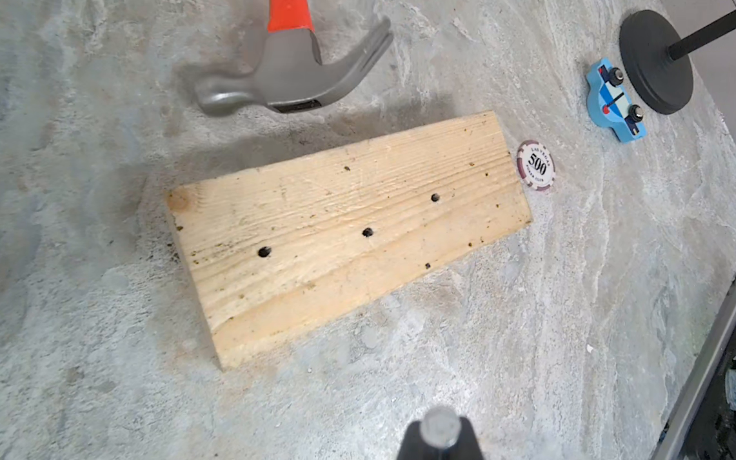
Estimate the distance between the camera and point [83, 137].
[A] 226 mm
[B] 109 mm
A

What distance is point [485, 49] from the camera at?
[A] 331 mm
[B] 187 mm
[C] 106 mm
A

Please give distance of point [500, 68] from point [275, 342].
[A] 258 mm
[B] 134 mm
A

Report the depth value at point [11, 88].
[A] 343 mm
[B] 219 mm
B

